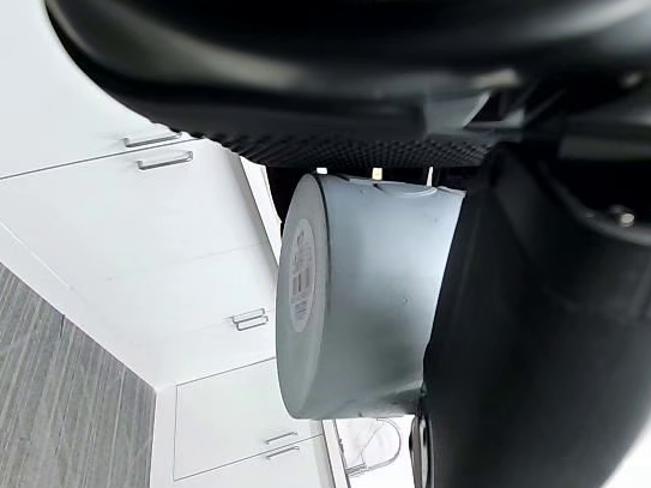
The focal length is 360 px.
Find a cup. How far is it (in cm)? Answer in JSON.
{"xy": [359, 306], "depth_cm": 8.6}
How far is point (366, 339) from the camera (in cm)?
8.6
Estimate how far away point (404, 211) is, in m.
0.094
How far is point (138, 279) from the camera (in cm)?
119.8
